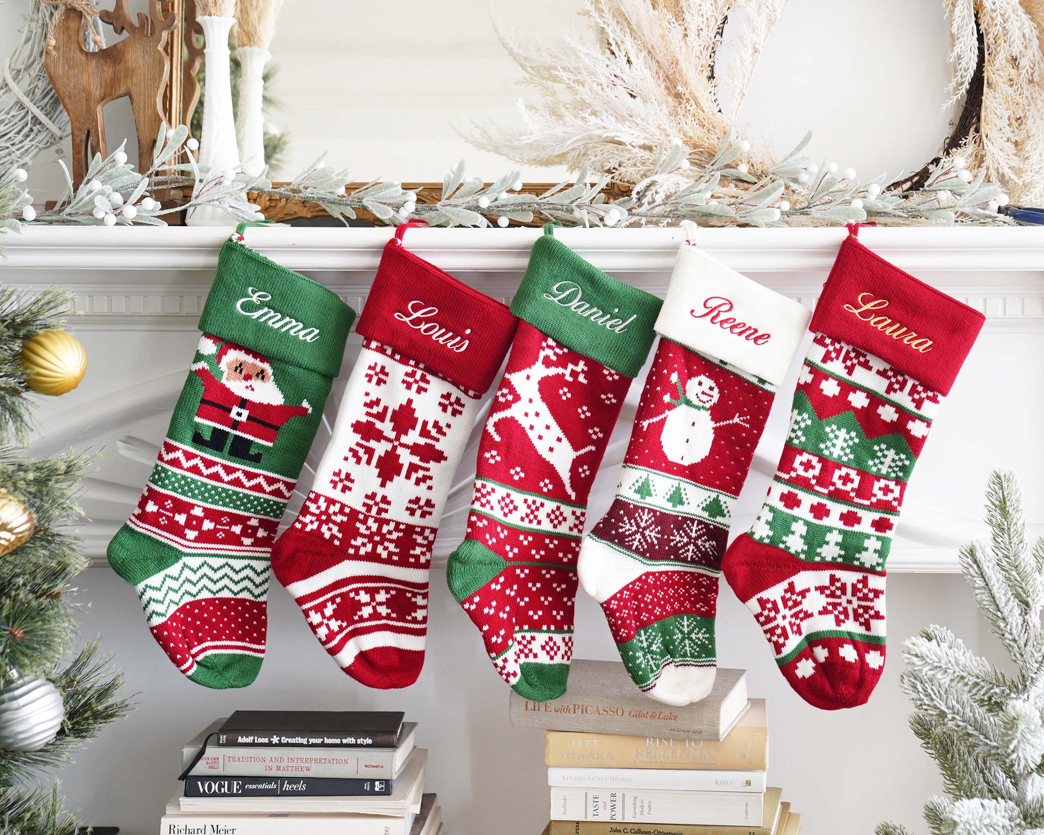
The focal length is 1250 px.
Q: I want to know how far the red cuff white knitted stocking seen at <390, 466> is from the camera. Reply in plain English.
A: It's about 1.32 meters away.
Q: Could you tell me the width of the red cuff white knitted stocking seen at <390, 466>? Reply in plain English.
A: Approximately 0.14 meters.
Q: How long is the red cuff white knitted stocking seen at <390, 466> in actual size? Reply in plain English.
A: I'd guess 0.43 meters.
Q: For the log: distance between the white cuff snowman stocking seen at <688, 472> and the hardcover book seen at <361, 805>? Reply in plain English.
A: Estimated: 0.48 meters.
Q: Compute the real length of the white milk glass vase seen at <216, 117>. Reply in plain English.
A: 0.22 meters.
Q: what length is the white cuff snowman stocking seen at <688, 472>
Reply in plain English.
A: I'd guess 0.44 meters.
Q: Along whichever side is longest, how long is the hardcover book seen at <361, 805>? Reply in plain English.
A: Around 0.25 meters, longest side.
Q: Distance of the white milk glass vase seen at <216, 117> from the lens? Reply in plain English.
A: That's 1.34 meters.
